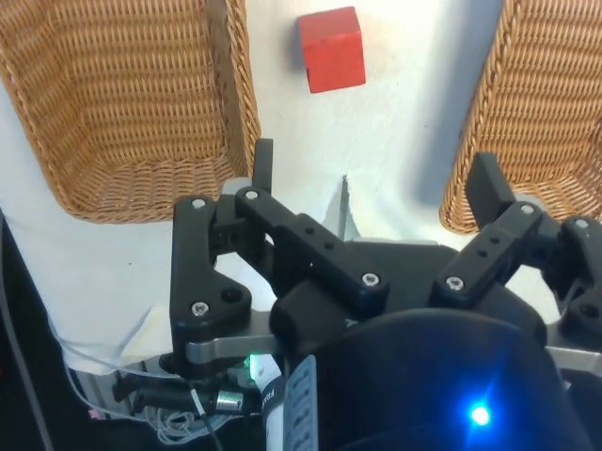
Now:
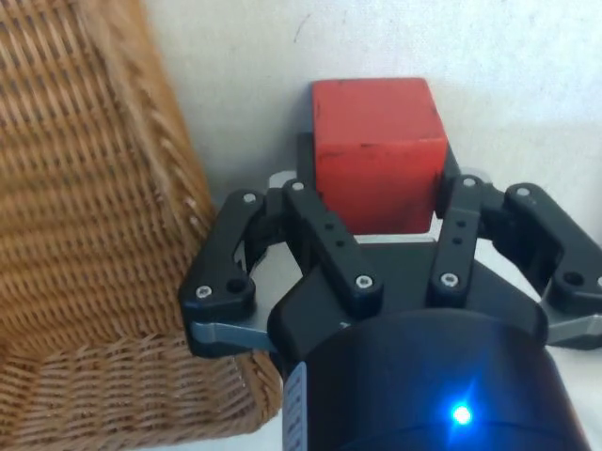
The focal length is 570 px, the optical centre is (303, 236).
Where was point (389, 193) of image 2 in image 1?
[332, 68]
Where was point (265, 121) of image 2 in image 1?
[273, 31]
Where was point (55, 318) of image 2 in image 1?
[131, 139]
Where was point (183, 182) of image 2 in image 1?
[241, 44]
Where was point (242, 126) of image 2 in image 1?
[261, 32]
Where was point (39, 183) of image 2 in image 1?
[149, 48]
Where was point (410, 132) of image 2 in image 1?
[345, 38]
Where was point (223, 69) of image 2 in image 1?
out of view
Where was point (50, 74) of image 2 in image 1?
out of view
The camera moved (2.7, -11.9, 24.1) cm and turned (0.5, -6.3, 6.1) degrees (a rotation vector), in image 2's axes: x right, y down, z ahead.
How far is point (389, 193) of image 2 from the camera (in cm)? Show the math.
Match in image 1: (332, 68)
Lens distortion: small
Without the rotation = (332, 68) rotated by (-0.5, 6.3, -6.1) degrees = (377, 66)
Parallax in y = 66 − 193 = -127 px
Pixels from centre = 66 − 236 = -170 px
Depth = (focal length × move down − pixels from centre × move ahead) / parallax = (570 × (-11.9) − (-170) × 24.1) / (-127) = (-6783 − (-4097)) / (-127) = -2686 / (-127) = 21.1 cm
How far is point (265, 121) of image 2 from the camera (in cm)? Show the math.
Match in image 1: (273, 31)
Lens distortion: small
Without the rotation = (273, 31) rotated by (-0.5, 6.3, -6.1) degrees = (314, 38)
Parallax in y = 38 − 121 = -83 px
Pixels from centre = 38 − 236 = -198 px
Depth = (focal length × move down − pixels from centre × move ahead) / parallax = (570 × (-11.9) − (-198) × 24.1) / (-83) = (-6783 − (-4771.8)) / (-83) = -2011.2 / (-83) = 24.2 cm
